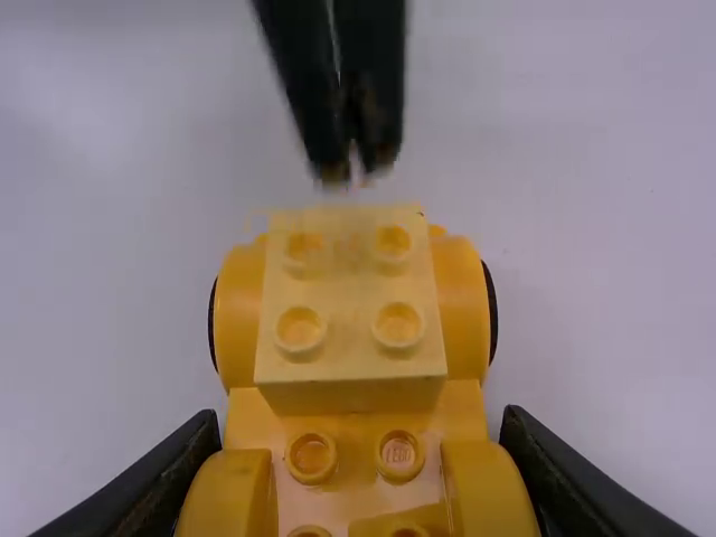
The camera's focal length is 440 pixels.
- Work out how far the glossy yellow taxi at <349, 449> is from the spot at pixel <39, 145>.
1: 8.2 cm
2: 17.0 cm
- 2
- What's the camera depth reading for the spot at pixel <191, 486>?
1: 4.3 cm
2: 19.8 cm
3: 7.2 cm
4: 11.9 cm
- 3
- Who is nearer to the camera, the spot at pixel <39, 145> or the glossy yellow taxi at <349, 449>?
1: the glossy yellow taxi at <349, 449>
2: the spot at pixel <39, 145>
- 1
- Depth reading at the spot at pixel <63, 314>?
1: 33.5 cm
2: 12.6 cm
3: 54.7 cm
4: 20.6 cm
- 2
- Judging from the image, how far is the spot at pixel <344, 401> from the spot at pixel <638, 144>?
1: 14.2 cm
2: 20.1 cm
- 1
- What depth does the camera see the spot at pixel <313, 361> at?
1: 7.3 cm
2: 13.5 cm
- 1
